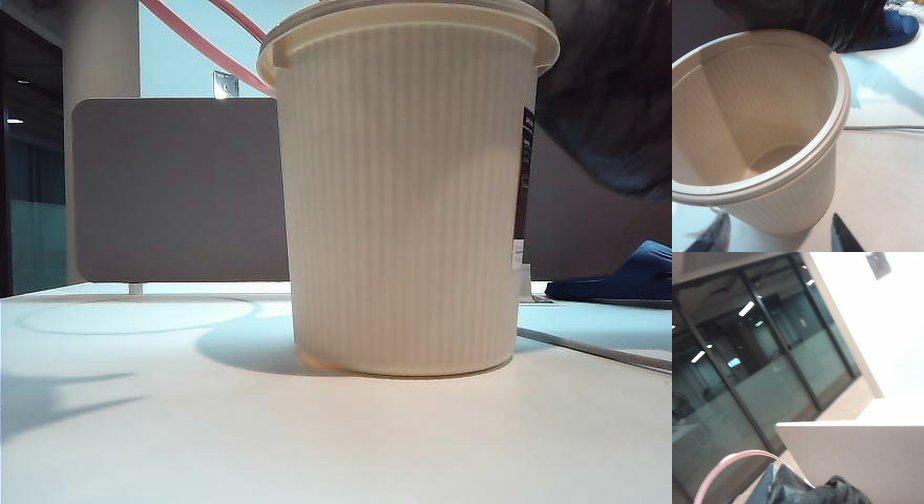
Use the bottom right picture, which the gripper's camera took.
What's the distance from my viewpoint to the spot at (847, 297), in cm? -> 191.1 centimetres, roughly.
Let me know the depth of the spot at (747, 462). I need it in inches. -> Approximately 125.2 inches.
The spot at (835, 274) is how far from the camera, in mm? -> That's 1886 millimetres.
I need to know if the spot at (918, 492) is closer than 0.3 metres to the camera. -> Nope
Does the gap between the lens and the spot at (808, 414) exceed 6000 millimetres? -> Nope
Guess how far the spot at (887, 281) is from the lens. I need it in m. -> 1.833 metres, roughly.
